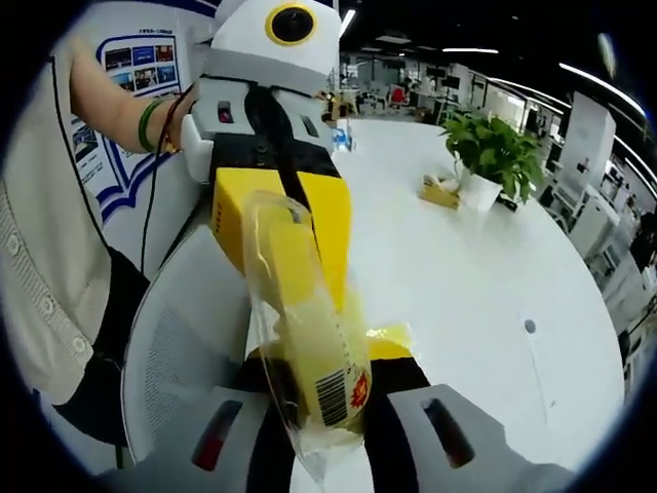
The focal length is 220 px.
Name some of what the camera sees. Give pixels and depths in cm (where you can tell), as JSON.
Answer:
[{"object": "potted plant", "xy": [493, 149], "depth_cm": 43.5}, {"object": "table", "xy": [482, 298], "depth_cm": 38.5}, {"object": "small yellow box", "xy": [437, 188], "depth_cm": 60.5}, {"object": "yellow silicone block", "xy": [238, 195], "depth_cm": 5.8}, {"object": "clear plastic bag", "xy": [308, 339]}]

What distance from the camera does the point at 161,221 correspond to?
141.0 centimetres

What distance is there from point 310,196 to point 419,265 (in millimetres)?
444

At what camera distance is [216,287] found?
0.350m

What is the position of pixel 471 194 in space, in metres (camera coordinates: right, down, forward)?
(0.458, -0.156, 0.584)

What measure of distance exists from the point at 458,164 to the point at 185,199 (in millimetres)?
2282

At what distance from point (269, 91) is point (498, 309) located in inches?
21.25

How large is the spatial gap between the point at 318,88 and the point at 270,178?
9.2 centimetres

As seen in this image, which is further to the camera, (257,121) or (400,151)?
(400,151)

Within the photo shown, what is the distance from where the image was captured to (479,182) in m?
0.535

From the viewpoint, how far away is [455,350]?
0.313 m

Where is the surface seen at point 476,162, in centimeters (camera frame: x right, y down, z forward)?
(43.7, -23.9, 50.8)

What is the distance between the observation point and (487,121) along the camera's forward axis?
441 mm

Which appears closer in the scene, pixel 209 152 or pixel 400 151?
pixel 209 152

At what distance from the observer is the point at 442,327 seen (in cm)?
35.1

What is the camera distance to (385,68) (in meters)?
4.321

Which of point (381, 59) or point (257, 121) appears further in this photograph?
point (381, 59)

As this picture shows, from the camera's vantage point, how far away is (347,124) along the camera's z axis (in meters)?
1.212
